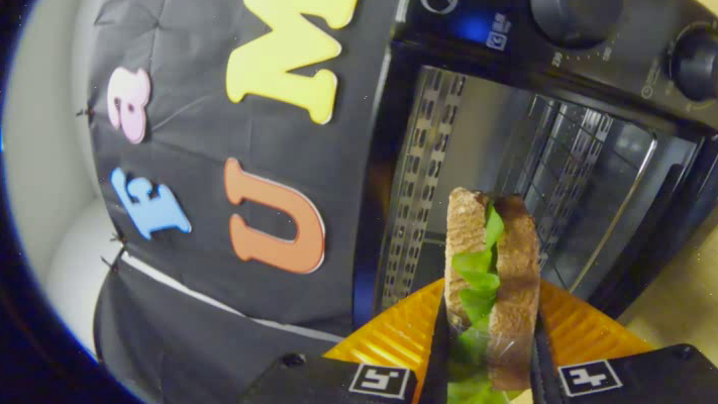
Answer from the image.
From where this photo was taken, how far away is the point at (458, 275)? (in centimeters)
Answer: 10.5 cm from the camera.
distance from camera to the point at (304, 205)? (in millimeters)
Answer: The camera is 775 mm from the point at (304, 205).
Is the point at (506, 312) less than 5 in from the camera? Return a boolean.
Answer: true
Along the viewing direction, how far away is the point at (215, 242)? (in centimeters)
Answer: Roughly 93.7 cm.
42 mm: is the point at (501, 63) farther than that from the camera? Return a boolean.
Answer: true
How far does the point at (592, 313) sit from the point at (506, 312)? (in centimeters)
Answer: Around 3.1 cm.
